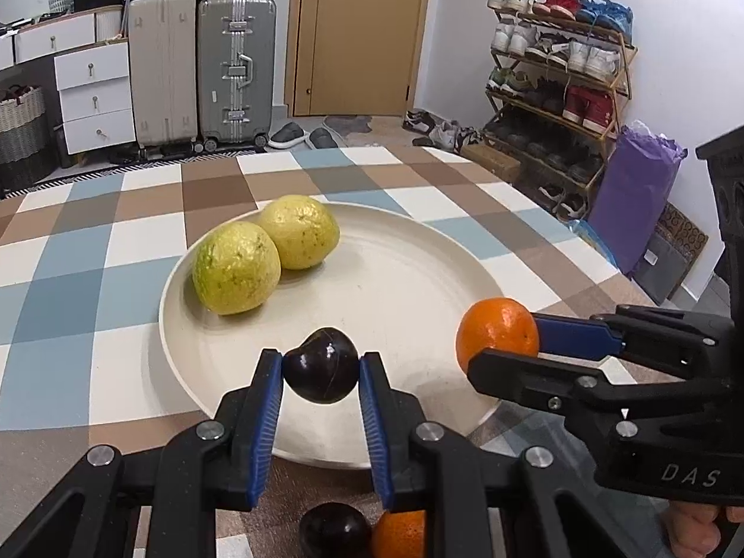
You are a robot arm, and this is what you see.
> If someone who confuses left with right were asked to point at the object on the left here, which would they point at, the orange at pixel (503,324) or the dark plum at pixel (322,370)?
the orange
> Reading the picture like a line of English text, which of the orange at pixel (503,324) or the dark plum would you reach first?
the dark plum
